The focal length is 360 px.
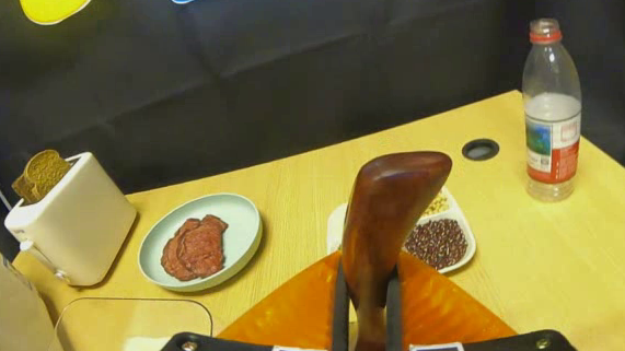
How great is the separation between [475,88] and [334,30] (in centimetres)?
31.8

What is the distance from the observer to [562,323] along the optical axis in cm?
21.7

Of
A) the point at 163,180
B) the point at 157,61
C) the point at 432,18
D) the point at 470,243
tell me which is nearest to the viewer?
the point at 470,243

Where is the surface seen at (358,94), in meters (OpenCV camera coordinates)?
(0.090, -0.180, 0.674)

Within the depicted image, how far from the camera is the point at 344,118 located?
27.88 inches

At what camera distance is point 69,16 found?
0.596m

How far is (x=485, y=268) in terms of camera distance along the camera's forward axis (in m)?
0.305

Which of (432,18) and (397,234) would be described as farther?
(432,18)

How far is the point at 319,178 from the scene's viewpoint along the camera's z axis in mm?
561

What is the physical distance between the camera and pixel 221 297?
40.0cm

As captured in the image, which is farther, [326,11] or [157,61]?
[157,61]

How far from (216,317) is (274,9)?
583 millimetres

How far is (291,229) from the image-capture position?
475 mm

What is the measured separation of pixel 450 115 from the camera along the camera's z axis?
0.584 meters

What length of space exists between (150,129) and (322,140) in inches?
15.71

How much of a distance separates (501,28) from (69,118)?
40.75 inches

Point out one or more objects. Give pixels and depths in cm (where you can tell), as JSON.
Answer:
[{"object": "toaster", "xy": [72, 218], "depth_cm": 44.9}, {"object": "green plate", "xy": [239, 218], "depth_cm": 51.7}, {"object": "wooden spoon", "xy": [389, 218], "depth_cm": 10.3}, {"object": "divided dish", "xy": [441, 241], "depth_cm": 34.5}, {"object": "water bottle", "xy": [553, 115]}]

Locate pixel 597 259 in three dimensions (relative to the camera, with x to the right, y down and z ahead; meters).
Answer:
(0.255, 0.109, 0.244)
